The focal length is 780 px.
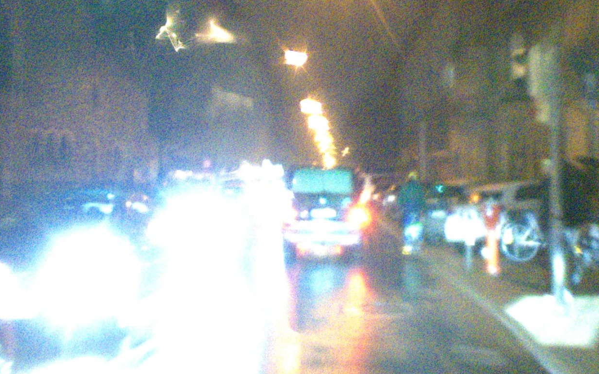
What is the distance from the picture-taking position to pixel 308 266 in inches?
650

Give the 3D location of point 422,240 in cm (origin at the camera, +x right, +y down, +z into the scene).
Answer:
(265, 109, 1660)

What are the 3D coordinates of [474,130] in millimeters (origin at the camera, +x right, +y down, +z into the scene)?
(10210, -3112, 44874)

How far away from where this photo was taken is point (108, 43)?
56336mm

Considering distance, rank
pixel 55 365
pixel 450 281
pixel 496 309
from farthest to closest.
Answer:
pixel 450 281 > pixel 496 309 > pixel 55 365

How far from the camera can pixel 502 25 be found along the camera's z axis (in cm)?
3497

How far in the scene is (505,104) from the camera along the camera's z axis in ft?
115

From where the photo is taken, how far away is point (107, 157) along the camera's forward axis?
169 ft

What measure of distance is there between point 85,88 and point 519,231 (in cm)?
3818

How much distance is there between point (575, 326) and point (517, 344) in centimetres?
85

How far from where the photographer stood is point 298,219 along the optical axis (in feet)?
54.3

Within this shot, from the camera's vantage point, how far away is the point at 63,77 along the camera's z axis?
46742 mm

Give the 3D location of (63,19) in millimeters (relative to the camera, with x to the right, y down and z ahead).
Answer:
(-13675, -9267, 46364)

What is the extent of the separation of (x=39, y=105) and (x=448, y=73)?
30.0 metres

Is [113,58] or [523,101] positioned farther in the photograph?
[113,58]

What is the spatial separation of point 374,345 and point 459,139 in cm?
5084

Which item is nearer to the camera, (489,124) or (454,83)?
(489,124)

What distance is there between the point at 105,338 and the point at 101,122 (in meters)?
45.4

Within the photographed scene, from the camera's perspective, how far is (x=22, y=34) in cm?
4400

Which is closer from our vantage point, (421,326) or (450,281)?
(421,326)

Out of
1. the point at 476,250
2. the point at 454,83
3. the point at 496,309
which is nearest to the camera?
the point at 496,309

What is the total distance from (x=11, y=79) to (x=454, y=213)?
33231 mm

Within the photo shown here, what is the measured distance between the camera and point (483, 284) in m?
10.8
